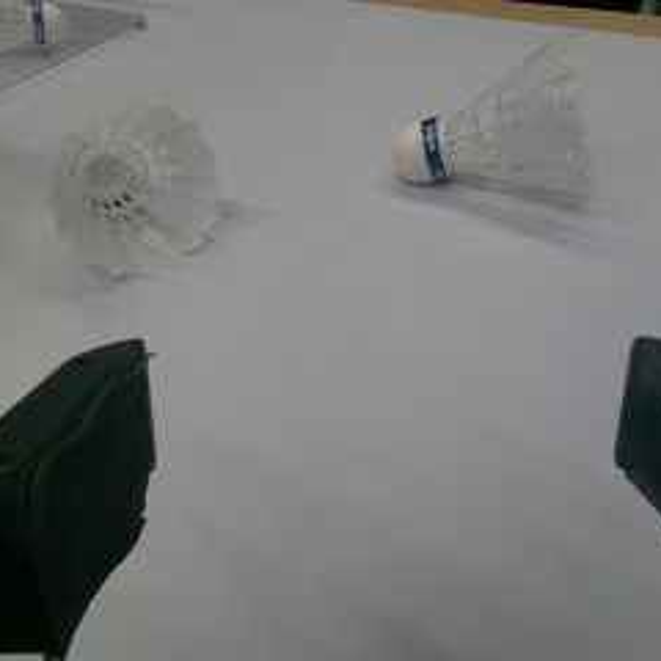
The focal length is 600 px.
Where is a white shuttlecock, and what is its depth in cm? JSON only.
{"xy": [136, 180], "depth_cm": 21.8}
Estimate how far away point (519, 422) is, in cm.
17.2
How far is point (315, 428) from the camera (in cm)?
17.6
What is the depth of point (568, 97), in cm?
21.4
